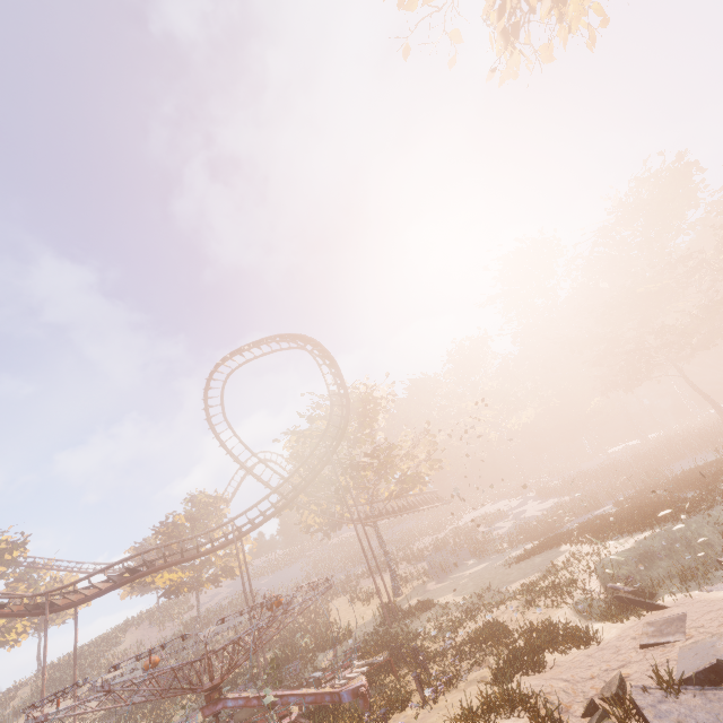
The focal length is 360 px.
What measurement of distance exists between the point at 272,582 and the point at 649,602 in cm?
5915

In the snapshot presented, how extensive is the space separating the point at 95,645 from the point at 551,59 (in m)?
83.3

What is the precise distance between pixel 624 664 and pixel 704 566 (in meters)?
6.24

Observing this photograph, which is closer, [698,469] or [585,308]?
[698,469]

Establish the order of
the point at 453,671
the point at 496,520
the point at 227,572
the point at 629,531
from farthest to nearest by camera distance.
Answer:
1. the point at 496,520
2. the point at 227,572
3. the point at 629,531
4. the point at 453,671

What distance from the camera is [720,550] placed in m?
12.0

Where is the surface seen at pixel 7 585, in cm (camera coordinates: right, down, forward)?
(-4984, 3156, 5088)

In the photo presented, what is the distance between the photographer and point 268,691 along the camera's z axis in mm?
11023

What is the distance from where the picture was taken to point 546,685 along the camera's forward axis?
842 centimetres

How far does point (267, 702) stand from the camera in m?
10.4

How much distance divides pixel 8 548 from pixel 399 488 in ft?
158

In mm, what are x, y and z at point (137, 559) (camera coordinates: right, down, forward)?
(-34931, 30884, 56312)

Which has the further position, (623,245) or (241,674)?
(623,245)

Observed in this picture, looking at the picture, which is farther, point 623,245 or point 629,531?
point 623,245

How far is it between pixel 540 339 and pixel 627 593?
56.1m

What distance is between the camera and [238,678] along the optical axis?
24.9 metres

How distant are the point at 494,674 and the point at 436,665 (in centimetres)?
389

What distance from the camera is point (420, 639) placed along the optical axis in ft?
54.6

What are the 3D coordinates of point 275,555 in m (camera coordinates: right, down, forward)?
(-18.18, 40.76, 76.06)

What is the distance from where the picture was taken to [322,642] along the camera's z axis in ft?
81.3

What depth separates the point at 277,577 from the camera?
59562 millimetres

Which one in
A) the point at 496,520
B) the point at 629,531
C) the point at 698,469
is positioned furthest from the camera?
the point at 496,520

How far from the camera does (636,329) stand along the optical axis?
5216cm
